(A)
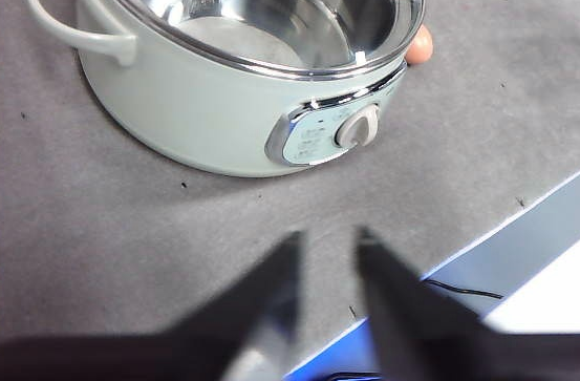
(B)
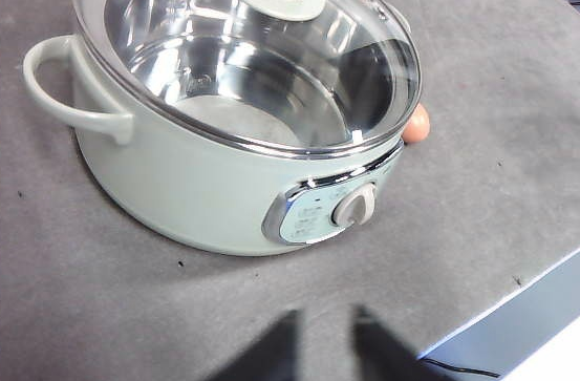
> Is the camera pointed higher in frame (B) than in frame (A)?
yes
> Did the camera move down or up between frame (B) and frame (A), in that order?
down
